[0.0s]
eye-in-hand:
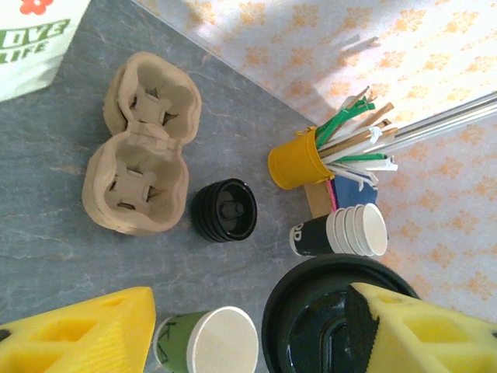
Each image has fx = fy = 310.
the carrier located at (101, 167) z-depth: 31 cm
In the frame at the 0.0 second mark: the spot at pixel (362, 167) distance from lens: 55 cm
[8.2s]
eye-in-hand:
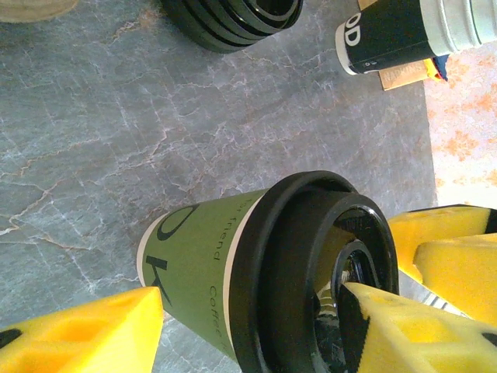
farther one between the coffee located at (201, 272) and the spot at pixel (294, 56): the spot at pixel (294, 56)
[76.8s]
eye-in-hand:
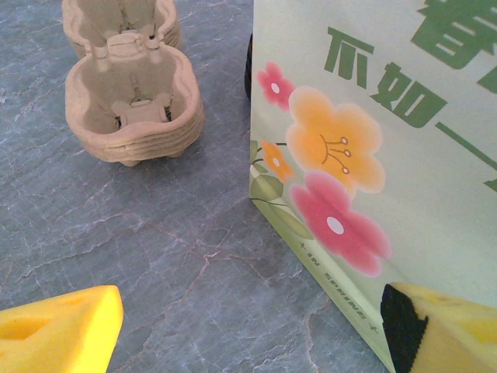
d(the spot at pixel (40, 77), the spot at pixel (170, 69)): 18 cm
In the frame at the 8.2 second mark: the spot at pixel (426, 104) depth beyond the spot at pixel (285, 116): 29 cm
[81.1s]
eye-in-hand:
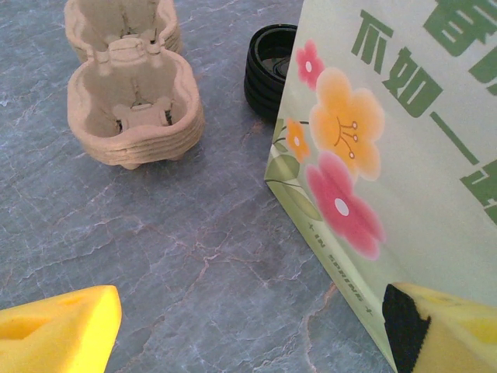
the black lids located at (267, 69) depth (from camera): 28 cm
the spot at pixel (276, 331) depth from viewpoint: 24 cm
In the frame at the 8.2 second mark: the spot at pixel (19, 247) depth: 14 cm
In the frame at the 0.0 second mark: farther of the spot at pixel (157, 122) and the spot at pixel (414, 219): the spot at pixel (414, 219)
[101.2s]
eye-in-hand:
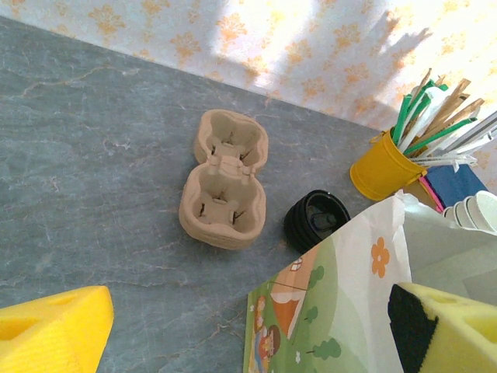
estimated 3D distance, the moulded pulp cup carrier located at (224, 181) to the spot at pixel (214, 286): 14 cm
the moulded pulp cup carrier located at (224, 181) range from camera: 41 cm
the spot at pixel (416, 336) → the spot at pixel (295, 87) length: 66 cm
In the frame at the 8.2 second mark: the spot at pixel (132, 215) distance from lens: 18 cm
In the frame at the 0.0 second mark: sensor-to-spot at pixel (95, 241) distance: 36 cm
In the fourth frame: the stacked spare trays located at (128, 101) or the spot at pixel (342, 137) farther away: the stacked spare trays located at (128, 101)
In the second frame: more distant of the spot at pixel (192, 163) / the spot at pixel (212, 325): the spot at pixel (192, 163)
